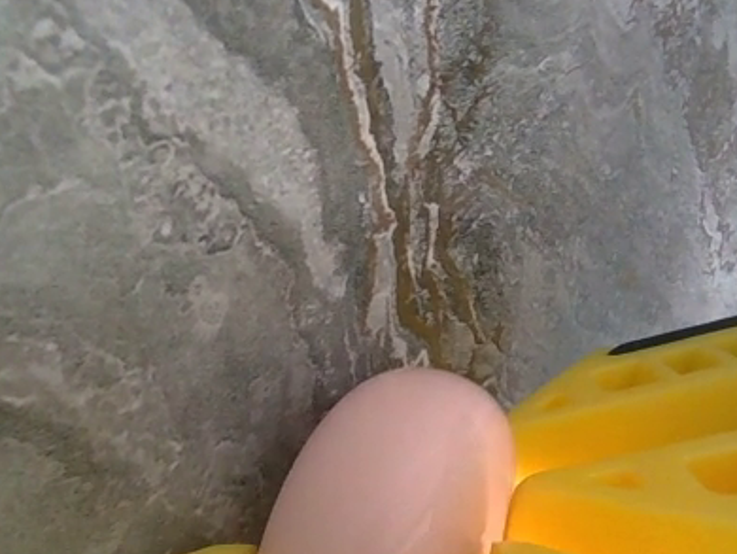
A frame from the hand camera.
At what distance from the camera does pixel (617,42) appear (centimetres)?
14.2 centimetres
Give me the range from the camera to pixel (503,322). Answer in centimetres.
13.3 centimetres
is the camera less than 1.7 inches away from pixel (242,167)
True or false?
false
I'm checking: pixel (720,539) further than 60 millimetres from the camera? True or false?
true
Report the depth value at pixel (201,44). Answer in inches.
3.0 inches
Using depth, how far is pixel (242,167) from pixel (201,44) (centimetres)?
1.4 centimetres
